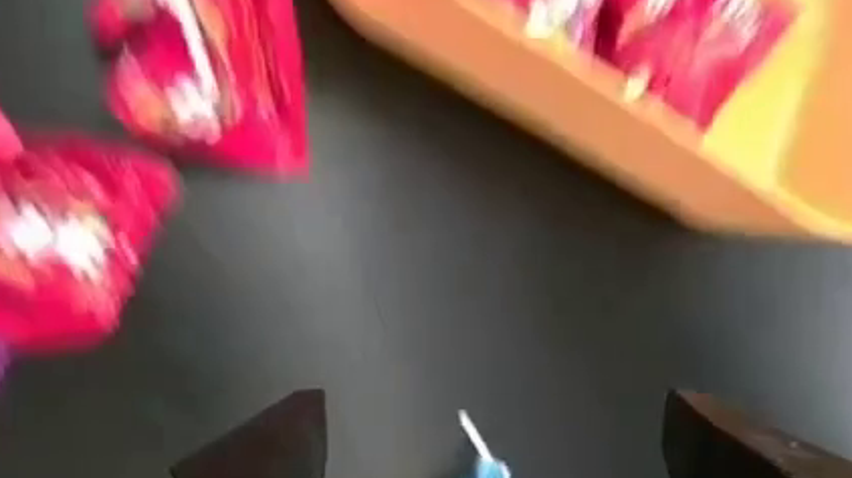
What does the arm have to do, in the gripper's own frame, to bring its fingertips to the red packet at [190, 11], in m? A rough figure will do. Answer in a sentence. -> In the end effector's own frame, reaching the red packet at [190, 11] takes a move of 0.08 m to the left, 0.07 m up and 0.12 m forward.
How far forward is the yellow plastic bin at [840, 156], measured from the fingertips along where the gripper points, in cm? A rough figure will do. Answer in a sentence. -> For the fingertips to be even with the yellow plastic bin at [840, 156], the arm must advance 19 cm.
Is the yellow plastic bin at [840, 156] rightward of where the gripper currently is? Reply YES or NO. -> YES
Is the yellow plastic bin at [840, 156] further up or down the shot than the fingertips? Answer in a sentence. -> The yellow plastic bin at [840, 156] is further up in the shot.
